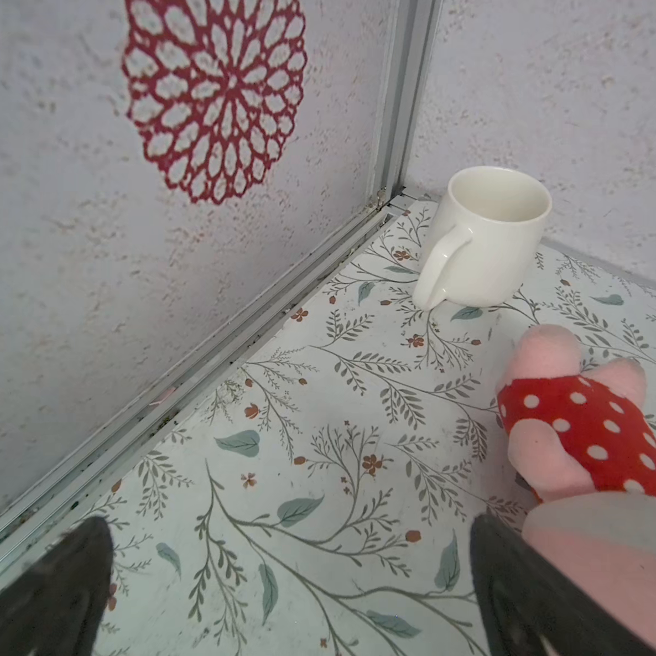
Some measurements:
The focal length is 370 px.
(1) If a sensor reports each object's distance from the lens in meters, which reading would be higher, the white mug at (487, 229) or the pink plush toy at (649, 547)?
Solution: The white mug
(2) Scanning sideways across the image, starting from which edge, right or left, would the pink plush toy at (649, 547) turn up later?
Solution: Left
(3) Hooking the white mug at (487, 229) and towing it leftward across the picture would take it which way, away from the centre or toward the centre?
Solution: Toward the centre
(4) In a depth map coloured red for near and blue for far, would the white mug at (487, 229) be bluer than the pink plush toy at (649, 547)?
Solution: Yes
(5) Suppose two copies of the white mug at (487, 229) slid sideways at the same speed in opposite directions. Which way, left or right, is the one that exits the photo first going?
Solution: Right
